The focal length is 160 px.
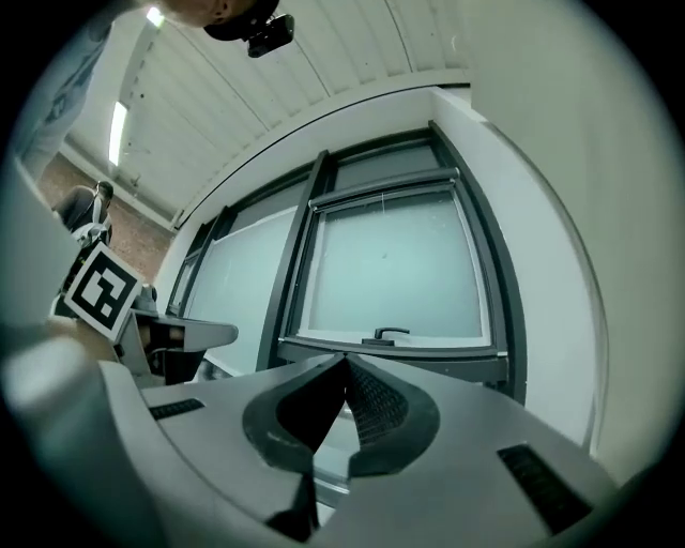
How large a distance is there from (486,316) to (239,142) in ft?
8.404

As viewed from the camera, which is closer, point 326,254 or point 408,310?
point 408,310

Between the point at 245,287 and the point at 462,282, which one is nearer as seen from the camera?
the point at 462,282

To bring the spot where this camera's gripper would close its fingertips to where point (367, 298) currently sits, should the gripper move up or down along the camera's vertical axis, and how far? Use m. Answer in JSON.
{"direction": "down", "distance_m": 0.043}

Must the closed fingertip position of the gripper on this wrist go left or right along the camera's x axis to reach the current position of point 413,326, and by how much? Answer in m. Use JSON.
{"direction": "right", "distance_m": 0.256}

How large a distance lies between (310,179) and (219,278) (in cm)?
119.6

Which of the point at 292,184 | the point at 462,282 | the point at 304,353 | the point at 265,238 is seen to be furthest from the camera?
the point at 292,184

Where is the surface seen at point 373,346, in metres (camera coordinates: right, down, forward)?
(0.096, 0.246, 0.526)

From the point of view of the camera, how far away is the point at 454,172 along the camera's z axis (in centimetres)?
60.7

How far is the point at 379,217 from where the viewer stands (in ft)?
2.664

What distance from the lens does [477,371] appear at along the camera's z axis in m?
0.348

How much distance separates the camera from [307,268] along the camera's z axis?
0.833 m

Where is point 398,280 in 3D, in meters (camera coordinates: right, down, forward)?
(0.218, 0.024, 0.638)

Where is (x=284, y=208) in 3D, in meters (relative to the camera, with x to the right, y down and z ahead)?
(-0.570, -0.628, 1.390)

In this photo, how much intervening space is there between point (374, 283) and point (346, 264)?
6.93 inches

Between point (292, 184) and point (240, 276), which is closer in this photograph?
point (240, 276)

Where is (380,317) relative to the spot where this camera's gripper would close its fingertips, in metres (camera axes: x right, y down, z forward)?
(0.145, 0.112, 0.504)

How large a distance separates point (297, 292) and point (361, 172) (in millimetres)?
1073

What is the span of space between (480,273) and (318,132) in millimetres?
1525

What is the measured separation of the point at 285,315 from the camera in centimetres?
69.7

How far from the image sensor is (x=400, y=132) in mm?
1010

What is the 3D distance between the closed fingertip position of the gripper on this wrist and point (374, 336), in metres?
0.523

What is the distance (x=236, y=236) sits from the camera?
148.8 centimetres

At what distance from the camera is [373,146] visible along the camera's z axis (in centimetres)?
113.4

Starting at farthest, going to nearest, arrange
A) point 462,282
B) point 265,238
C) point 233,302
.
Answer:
point 265,238 → point 233,302 → point 462,282

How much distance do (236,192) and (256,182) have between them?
40.3 centimetres

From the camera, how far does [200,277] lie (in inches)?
61.13
